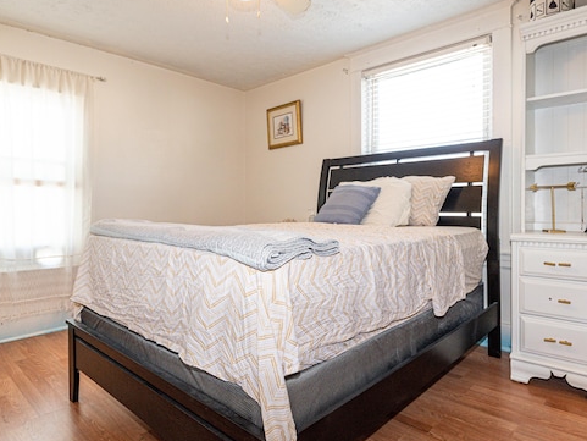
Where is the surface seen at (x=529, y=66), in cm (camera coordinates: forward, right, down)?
(252, 159, -103)

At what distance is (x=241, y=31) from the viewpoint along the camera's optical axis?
3.22 metres

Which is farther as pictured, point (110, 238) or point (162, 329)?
point (110, 238)

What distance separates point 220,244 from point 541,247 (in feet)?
6.20

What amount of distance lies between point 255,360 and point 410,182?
216 cm

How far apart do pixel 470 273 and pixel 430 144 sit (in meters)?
1.31

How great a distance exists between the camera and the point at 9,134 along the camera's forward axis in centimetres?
304

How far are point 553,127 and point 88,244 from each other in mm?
3081

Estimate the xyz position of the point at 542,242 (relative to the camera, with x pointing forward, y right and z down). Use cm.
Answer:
(214, 143, 13)

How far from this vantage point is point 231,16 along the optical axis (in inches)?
117

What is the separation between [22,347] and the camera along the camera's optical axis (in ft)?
9.73

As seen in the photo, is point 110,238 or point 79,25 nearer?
point 110,238

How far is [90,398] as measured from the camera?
2130 millimetres

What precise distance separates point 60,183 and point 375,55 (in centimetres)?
301

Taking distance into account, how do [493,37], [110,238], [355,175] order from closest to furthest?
[110,238] < [493,37] < [355,175]

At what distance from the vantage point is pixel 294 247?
1219 mm

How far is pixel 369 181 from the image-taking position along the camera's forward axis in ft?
10.8

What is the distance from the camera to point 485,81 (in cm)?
292

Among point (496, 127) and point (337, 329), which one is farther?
point (496, 127)

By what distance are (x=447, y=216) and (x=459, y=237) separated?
0.70 meters

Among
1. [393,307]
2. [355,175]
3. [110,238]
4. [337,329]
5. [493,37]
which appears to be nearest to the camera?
[337,329]

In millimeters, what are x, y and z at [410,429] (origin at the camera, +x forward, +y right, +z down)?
(1771, 554, 985)

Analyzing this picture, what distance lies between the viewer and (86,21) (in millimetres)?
3040
